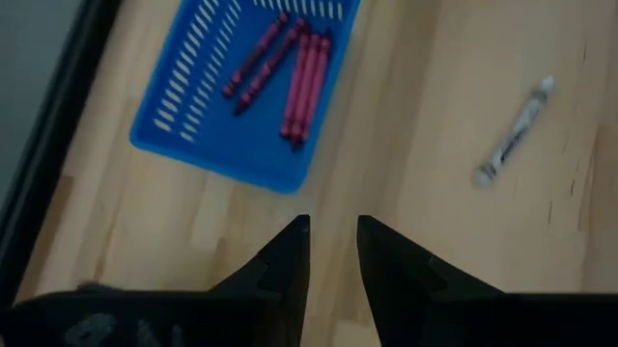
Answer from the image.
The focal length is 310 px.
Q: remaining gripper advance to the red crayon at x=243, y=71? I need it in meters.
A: 0.155
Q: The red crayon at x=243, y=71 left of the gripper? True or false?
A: True
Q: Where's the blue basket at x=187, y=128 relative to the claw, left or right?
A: left
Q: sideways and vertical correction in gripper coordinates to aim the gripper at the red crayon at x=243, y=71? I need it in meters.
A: left by 0.062, then up by 0.049
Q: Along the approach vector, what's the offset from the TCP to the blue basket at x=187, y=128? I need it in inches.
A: 5.1
